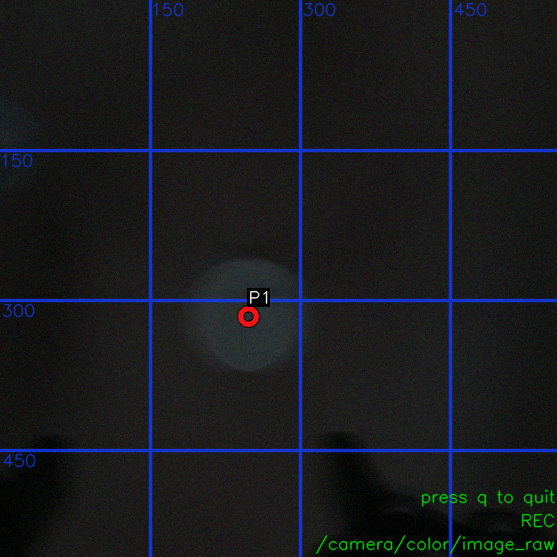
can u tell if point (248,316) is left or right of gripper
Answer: Right
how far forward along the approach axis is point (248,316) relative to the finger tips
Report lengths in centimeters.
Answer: 5.1 centimetres
